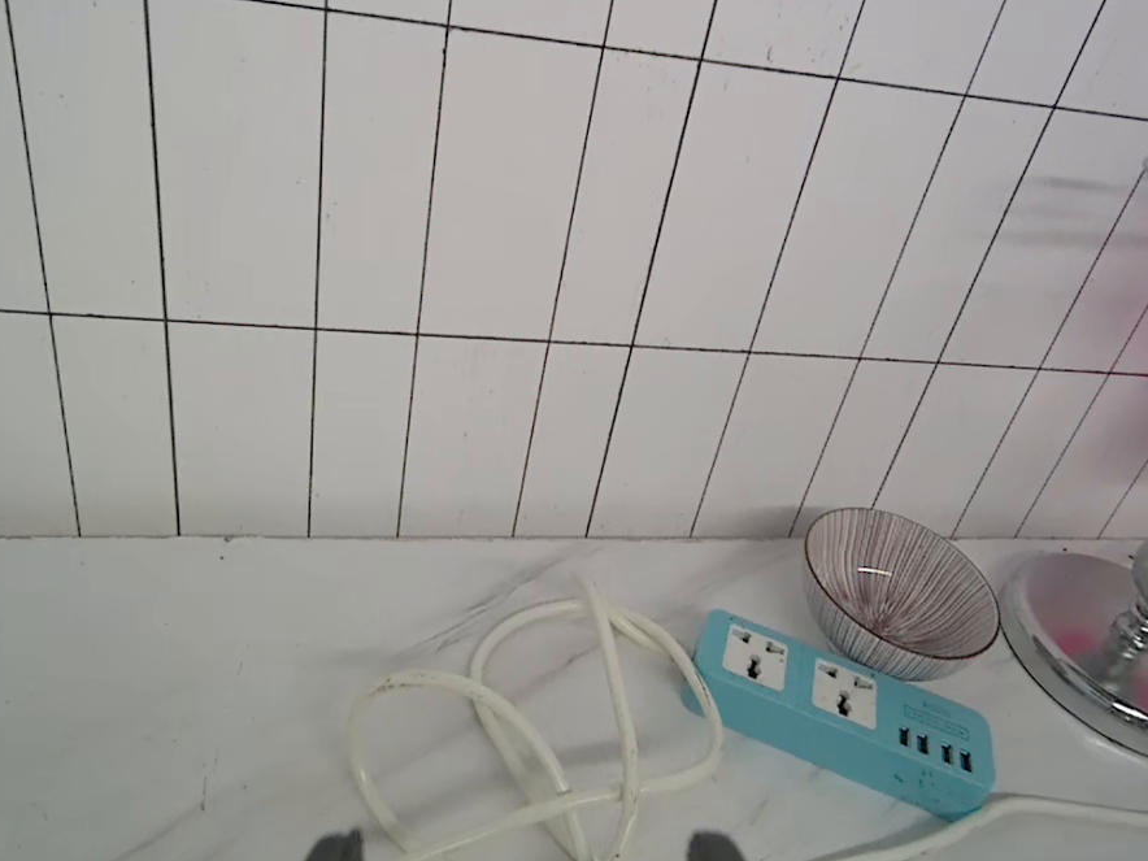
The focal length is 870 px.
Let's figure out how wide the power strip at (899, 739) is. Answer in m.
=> about 0.055 m
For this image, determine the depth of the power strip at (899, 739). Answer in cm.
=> about 45.2 cm
